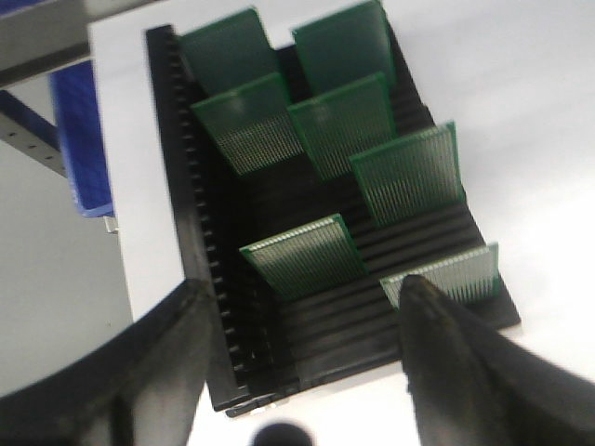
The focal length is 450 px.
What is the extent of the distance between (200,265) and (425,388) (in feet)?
0.558

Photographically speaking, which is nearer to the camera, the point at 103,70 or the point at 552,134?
the point at 552,134

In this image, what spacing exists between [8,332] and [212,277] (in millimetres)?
1229

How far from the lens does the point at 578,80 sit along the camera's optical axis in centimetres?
35.6

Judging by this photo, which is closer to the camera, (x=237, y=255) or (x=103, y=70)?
(x=237, y=255)

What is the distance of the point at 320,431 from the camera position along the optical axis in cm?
30.5

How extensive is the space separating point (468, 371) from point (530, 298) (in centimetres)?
26.9

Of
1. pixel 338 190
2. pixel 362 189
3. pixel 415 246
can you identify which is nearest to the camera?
pixel 362 189

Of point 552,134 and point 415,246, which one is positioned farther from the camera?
point 552,134

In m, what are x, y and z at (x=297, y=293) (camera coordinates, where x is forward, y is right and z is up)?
(0.308, -0.001, -0.061)

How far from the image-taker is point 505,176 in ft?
1.119

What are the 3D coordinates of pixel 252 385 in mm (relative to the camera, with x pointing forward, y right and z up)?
(237, -24, -95)

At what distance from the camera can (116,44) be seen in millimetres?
429

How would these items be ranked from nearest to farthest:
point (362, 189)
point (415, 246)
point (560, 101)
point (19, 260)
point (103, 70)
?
point (362, 189)
point (415, 246)
point (560, 101)
point (103, 70)
point (19, 260)

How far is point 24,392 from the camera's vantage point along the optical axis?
6.8cm

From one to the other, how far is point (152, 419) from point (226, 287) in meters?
0.164

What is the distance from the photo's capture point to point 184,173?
0.885 feet

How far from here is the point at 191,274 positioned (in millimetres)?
249

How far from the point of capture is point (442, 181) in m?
0.290

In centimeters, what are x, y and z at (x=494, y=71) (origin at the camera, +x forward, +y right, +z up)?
(36.8, 15.7, 10.5)

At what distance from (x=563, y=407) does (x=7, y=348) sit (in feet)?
4.658

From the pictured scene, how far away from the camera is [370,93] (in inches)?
10.94

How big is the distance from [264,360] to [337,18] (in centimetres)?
21.9
